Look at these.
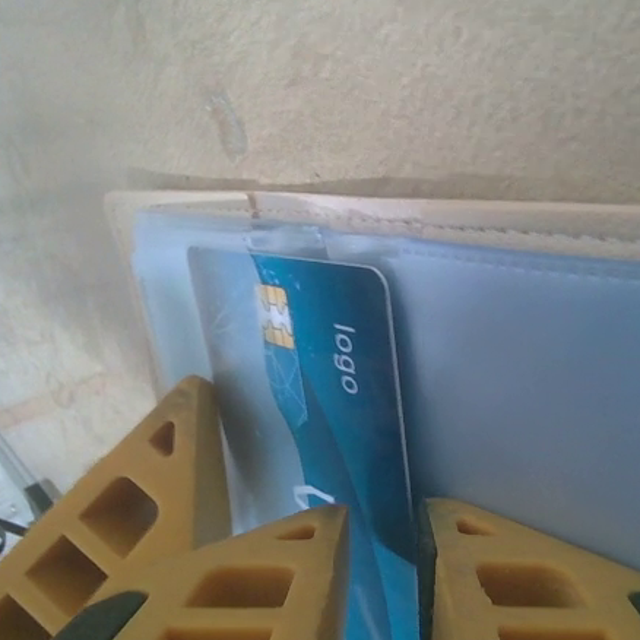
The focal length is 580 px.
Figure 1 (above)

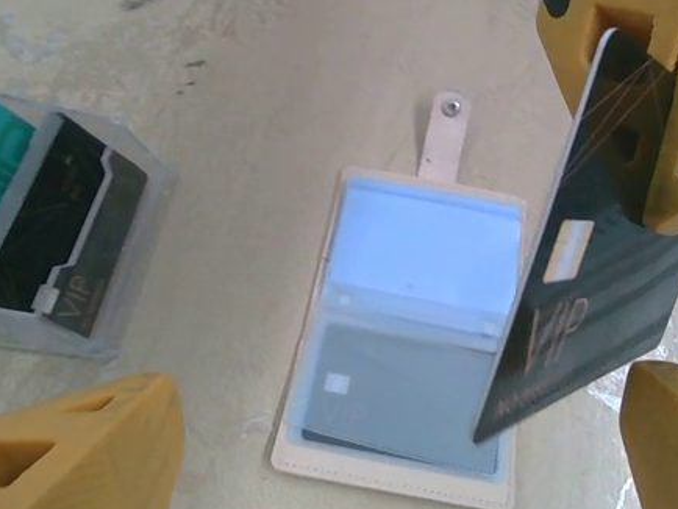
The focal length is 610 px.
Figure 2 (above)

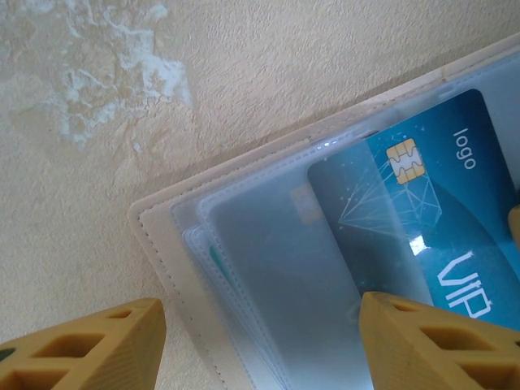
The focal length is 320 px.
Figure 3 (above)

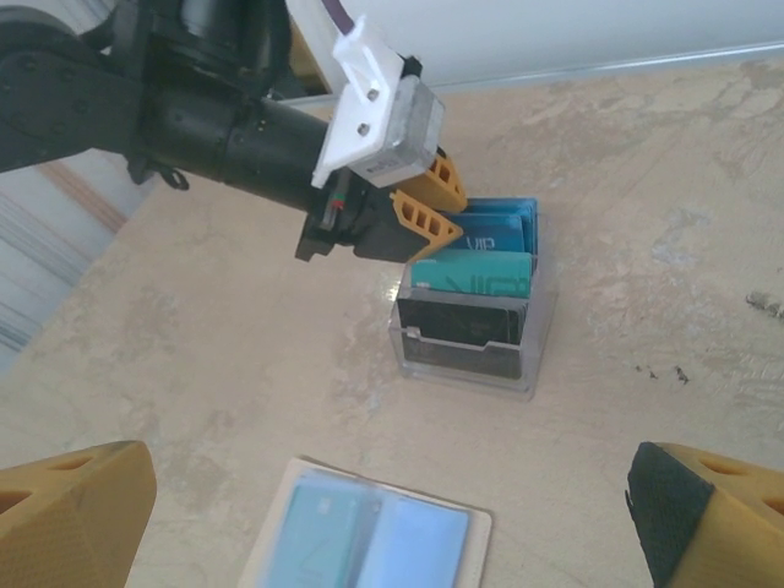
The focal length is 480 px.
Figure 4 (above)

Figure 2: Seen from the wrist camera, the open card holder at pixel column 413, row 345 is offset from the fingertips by 0.9 centimeters right.
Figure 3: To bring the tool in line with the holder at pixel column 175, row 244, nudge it left.
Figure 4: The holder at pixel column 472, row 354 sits 24.9 centimeters from the gripper's fingertips.
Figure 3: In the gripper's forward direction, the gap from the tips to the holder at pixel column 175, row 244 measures 1.5 centimeters.
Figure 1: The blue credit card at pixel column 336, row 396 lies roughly 2.3 centimeters from the fingertips.
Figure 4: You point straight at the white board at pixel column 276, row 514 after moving 8.7 centimeters left and 23.8 centimeters down.
